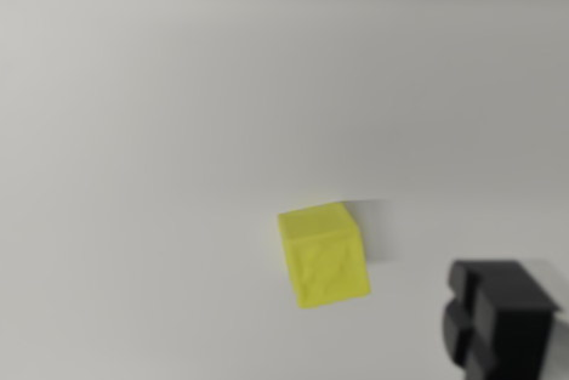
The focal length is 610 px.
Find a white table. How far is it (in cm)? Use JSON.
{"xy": [117, 57], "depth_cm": 46.8}
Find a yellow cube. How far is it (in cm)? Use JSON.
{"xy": [324, 254], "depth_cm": 45.0}
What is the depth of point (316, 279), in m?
0.455
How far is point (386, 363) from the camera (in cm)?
52.9
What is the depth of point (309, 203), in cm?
49.6
